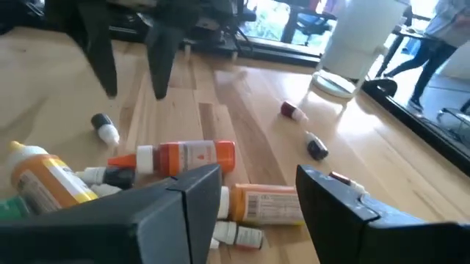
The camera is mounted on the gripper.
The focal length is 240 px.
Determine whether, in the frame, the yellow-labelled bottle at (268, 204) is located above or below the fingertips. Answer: below
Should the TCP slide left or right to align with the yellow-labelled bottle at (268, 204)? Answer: right
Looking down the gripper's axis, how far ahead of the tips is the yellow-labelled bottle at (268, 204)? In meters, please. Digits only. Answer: 0.07
